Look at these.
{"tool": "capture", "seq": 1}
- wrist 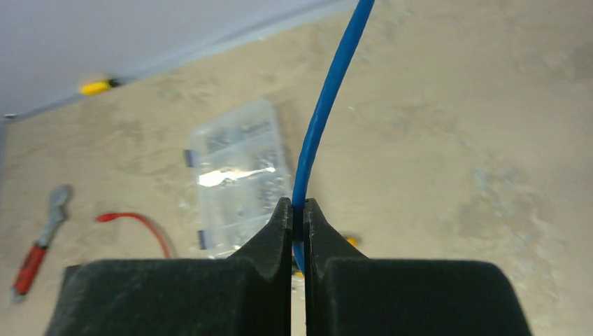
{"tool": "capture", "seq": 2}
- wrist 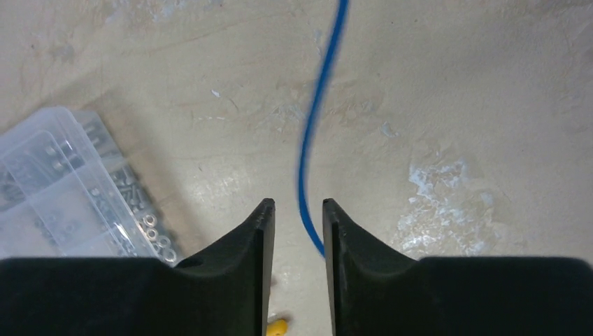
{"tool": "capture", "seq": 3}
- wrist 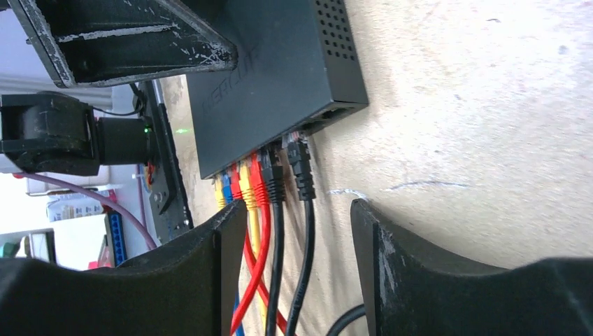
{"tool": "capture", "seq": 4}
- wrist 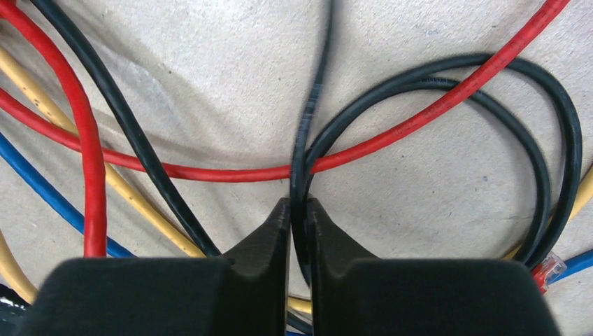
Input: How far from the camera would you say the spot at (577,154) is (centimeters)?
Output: around 13 centimeters
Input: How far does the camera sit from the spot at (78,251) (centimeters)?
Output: around 18 centimeters
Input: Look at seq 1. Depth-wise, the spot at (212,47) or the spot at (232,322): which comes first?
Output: the spot at (232,322)
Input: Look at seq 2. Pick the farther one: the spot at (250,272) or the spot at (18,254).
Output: the spot at (18,254)
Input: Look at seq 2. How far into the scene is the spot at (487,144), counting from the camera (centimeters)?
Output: around 22 centimeters
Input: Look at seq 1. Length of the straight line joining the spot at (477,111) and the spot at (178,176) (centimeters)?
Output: around 43 centimeters
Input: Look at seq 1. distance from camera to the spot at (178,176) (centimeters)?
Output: around 49 centimeters
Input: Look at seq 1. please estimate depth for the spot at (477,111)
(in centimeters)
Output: around 34 centimeters
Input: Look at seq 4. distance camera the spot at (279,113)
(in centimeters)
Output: around 13 centimeters
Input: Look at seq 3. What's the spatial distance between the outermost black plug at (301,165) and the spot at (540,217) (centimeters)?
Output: around 10 centimeters
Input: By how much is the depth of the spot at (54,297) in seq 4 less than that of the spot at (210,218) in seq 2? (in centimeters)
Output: 23 centimeters
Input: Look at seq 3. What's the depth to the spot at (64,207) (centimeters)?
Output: around 65 centimeters
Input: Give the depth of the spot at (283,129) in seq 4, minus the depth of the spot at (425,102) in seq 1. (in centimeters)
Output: -23 centimeters
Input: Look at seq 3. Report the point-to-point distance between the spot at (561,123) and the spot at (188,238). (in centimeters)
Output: around 12 centimeters
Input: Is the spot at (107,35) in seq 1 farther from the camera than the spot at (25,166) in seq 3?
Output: yes
